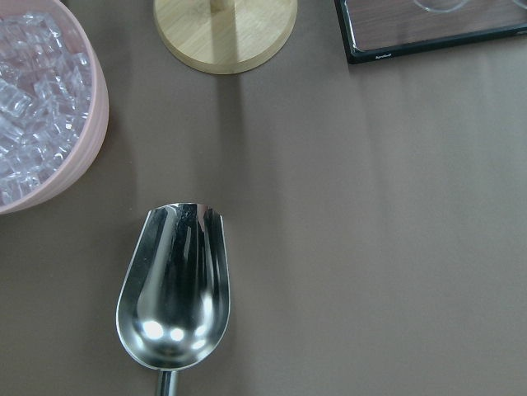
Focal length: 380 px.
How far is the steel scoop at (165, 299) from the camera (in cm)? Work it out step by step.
Real size ≈ 9.5 cm
Edges: (118, 299), (229, 299)
Size in pixels = 229 - 118 = 111 px
Depth = focal length * real size / size in pixels = 380 * 9.5 / 111 = 32.5 cm
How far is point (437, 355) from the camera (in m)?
0.347
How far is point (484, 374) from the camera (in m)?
0.344
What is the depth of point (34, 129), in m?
0.334
